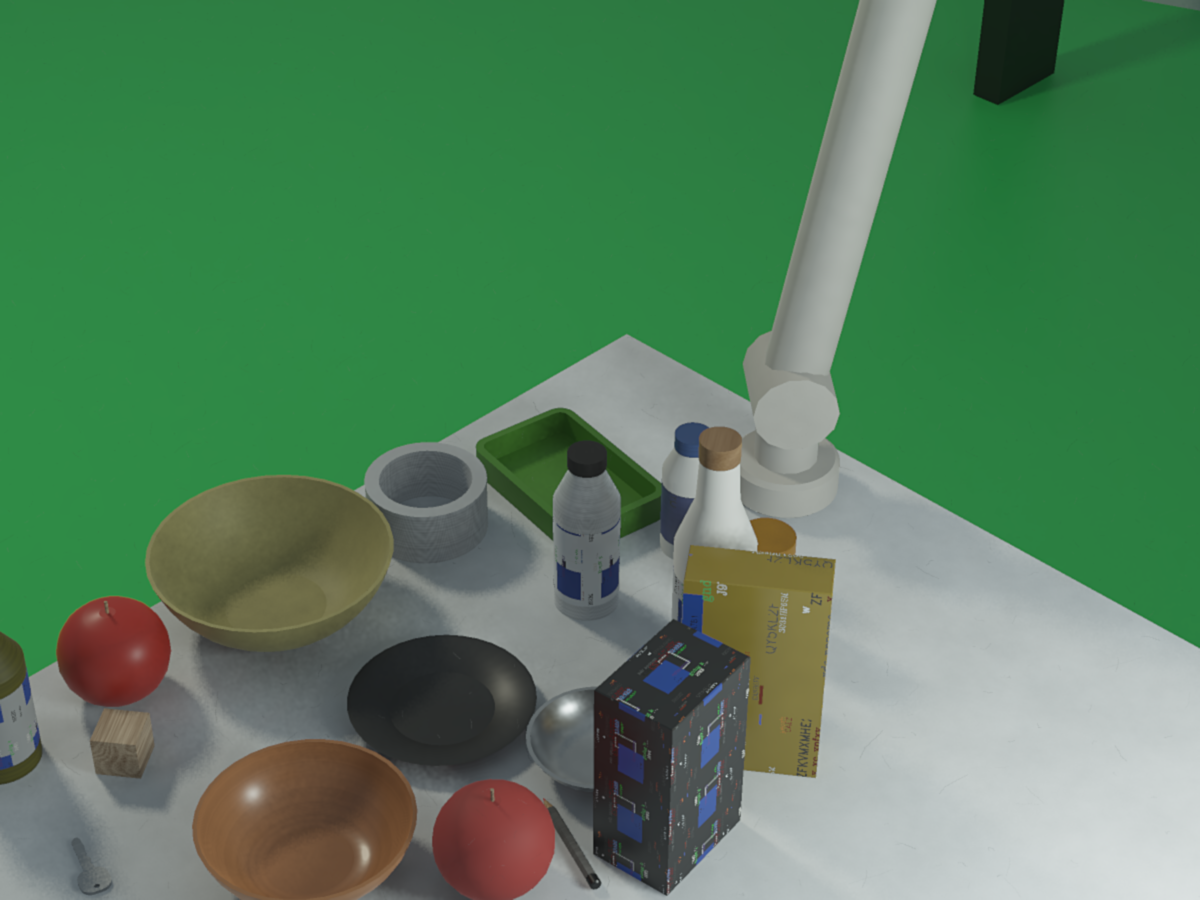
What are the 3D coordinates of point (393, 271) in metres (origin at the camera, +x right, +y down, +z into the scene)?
(-0.341, -0.295, 3.715)

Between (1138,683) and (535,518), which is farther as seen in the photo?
(535,518)

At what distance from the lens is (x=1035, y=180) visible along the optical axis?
3.96 m

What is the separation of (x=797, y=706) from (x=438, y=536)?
0.36 m

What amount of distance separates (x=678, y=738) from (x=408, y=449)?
493 mm

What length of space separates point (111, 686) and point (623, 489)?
0.47 m

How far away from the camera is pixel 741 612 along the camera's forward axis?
5.045ft

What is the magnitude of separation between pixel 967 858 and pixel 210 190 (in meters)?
2.64

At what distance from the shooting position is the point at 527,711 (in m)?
1.66

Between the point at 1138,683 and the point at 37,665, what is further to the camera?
the point at 37,665

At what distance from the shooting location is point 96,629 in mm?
1635

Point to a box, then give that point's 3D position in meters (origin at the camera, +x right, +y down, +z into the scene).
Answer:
(669, 755), at (0.045, 0.197, 1.452)

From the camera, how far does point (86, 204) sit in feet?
12.73

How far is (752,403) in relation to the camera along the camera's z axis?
1811 mm

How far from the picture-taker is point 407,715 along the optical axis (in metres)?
1.67

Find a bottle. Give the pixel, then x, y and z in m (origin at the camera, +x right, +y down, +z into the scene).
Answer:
(586,536), at (-0.010, 0.066, 1.707)

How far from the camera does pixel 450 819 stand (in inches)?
58.92

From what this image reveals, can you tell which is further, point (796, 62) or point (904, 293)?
point (796, 62)

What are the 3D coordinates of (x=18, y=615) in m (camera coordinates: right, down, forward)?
(-0.783, 0.223, 3.024)
